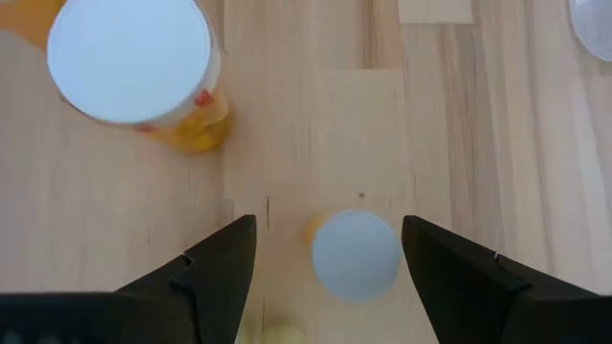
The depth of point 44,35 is 12 centimeters.
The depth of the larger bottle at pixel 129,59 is 9 centimeters.
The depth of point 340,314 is 15 centimeters.
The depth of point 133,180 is 15 centimeters.
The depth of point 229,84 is 16 centimeters.
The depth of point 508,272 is 7 centimeters.
